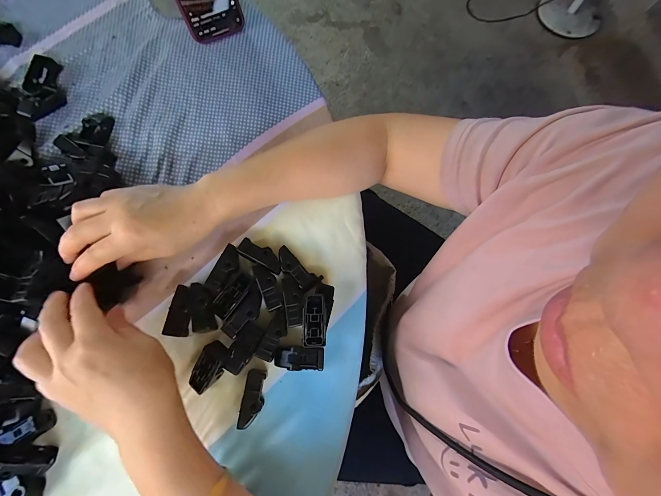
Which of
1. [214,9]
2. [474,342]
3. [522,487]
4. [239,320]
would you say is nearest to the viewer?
[522,487]

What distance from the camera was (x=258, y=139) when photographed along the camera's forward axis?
0.362 metres

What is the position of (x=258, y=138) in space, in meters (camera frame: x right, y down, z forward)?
(-0.090, -0.136, 0.363)

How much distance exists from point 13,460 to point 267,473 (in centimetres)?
20.3

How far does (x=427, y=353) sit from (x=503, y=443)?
0.112 meters

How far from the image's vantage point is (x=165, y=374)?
227 millimetres

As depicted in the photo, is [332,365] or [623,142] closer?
[623,142]

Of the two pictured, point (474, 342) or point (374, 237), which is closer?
point (474, 342)

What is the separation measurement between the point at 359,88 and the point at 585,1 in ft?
4.804

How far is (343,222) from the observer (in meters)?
0.339

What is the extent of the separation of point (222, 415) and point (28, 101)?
416 mm

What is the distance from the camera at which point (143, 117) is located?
0.367 m

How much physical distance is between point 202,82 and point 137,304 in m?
0.294

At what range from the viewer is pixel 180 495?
0.205 metres

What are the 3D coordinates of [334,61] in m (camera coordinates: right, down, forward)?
(0.021, -0.925, 1.451)

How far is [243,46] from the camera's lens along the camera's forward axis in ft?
1.347

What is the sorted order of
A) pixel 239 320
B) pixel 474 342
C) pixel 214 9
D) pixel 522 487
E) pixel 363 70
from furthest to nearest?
pixel 363 70
pixel 214 9
pixel 239 320
pixel 474 342
pixel 522 487

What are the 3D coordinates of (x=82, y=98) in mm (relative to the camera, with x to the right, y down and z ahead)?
(-313, -189, 369)

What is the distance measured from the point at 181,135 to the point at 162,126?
1.12 inches

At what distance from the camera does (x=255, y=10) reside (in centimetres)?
43.3

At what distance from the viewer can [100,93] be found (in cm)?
37.3

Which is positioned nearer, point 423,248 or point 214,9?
point 214,9

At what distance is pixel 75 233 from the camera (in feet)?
0.825
